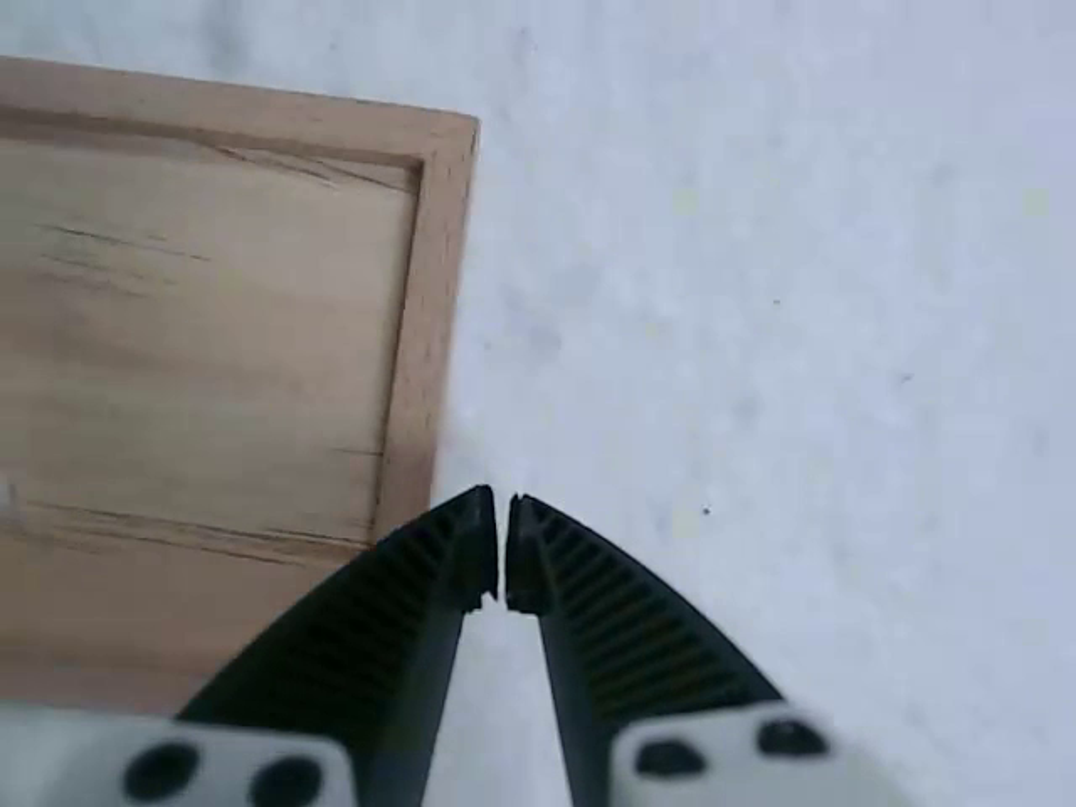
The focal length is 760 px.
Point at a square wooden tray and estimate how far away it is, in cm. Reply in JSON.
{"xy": [229, 259], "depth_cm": 15.5}
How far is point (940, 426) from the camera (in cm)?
16.0
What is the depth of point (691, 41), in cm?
15.9
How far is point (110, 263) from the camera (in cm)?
15.5
